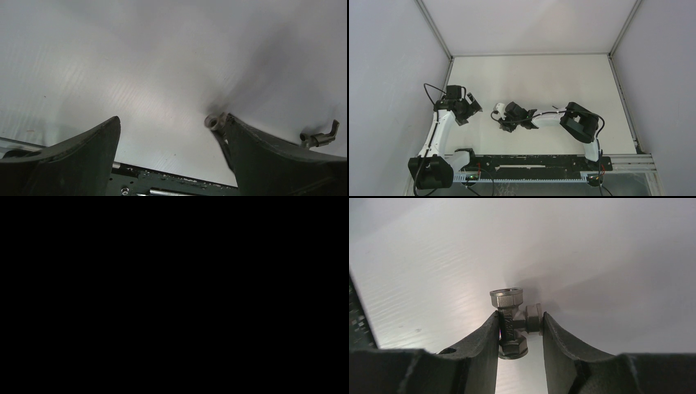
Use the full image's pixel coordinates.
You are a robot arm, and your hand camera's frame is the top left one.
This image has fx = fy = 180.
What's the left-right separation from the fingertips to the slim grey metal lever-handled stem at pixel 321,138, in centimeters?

35.4 cm to the right.

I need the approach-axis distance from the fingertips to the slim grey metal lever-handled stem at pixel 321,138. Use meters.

About 0.109 m along the axis.

